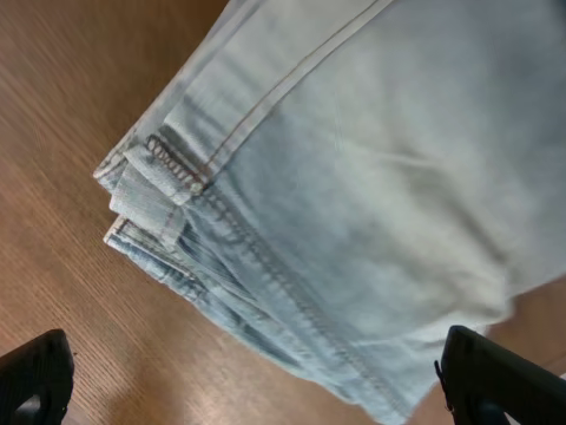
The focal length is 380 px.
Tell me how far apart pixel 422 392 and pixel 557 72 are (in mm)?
219

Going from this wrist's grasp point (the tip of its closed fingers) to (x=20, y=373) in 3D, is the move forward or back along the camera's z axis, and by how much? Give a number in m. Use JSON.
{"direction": "back", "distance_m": 0.023}

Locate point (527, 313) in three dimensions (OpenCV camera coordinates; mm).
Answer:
(196, 81, 316)

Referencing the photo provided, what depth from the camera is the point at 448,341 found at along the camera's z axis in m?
0.096

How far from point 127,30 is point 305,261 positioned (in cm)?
15.1

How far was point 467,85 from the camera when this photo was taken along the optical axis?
0.654 ft

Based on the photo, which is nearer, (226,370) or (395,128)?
(395,128)

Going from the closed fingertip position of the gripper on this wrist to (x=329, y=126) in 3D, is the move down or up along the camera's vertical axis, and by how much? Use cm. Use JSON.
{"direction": "up", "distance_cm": 7.8}

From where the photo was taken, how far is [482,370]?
0.267ft

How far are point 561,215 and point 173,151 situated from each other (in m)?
0.229

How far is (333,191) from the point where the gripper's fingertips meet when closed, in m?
0.131

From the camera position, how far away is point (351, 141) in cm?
20.3

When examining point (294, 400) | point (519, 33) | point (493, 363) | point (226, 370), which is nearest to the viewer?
point (493, 363)

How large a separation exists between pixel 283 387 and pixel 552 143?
0.752 ft

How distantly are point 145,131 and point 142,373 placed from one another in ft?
0.538

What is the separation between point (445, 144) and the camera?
0.694 ft

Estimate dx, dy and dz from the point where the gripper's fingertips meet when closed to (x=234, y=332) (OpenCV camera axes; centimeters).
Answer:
(-2.4, 4.0, 14.1)

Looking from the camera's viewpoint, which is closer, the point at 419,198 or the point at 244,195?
the point at 244,195

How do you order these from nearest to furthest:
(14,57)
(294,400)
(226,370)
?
(14,57) < (226,370) < (294,400)

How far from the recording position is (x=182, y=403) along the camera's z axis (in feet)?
0.848

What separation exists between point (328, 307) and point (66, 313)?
6.12 inches

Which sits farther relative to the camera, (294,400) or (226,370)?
(294,400)

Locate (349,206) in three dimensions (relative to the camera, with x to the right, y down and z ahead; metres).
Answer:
(0.037, -0.004, 0.219)

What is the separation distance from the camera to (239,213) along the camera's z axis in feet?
0.623

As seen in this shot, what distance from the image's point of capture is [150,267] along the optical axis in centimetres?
20.2

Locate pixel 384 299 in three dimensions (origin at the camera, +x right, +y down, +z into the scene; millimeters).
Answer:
(63, 54, 243)

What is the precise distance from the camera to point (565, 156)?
0.221 m
